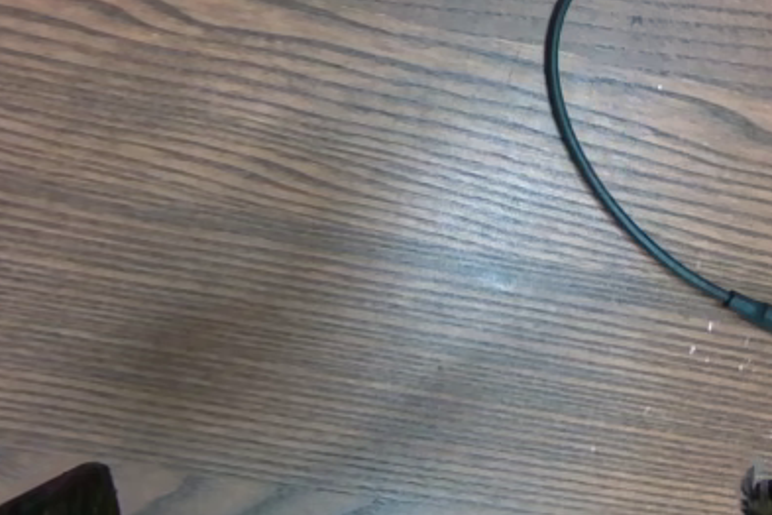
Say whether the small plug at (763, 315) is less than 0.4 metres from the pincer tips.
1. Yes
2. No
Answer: 1. Yes
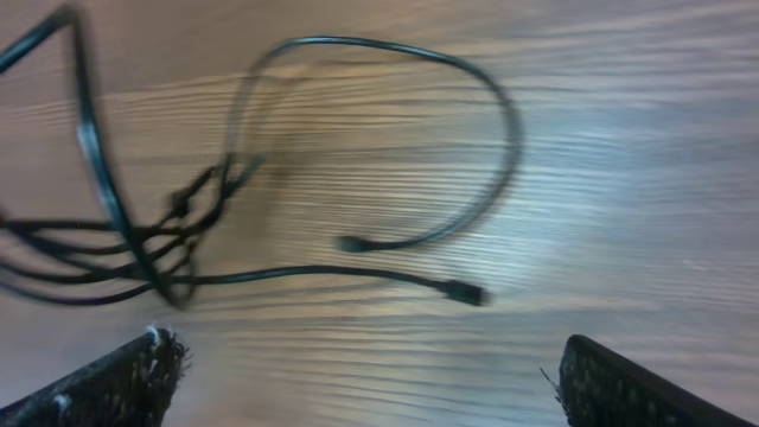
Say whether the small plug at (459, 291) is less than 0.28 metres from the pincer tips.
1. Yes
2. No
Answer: 1. Yes
